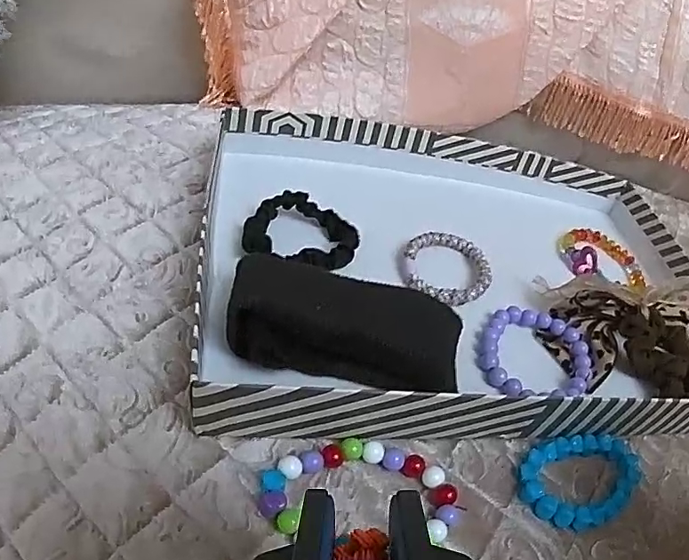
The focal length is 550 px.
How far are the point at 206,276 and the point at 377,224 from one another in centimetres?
12.1

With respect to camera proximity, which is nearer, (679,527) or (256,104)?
(679,527)

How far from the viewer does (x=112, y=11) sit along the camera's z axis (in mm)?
413

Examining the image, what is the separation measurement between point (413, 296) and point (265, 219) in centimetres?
10.0

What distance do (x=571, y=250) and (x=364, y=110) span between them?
0.205 m

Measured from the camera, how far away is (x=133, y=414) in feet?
0.694

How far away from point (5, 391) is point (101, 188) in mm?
161

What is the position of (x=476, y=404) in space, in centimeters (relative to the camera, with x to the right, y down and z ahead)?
(5.3, 4.9, 21.1)

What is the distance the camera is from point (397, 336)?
0.237 metres

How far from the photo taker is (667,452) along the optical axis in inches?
10.04

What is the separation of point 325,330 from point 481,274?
126mm

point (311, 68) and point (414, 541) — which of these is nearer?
point (414, 541)

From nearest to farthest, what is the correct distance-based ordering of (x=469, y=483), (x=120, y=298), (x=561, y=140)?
(x=469, y=483) < (x=120, y=298) < (x=561, y=140)

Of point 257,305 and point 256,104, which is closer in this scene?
point 257,305

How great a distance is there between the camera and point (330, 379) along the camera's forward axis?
0.790 feet

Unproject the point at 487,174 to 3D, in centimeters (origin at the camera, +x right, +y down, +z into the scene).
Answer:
(10.8, -8.3, 40.6)

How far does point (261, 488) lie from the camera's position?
0.644ft

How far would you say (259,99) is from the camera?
0.446m

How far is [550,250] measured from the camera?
1.208 feet

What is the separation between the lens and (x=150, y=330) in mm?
249

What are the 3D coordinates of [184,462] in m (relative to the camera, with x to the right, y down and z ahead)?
(-0.063, 0.070, 0.200)

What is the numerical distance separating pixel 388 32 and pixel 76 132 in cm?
26.1

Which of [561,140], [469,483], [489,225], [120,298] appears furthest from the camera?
[561,140]
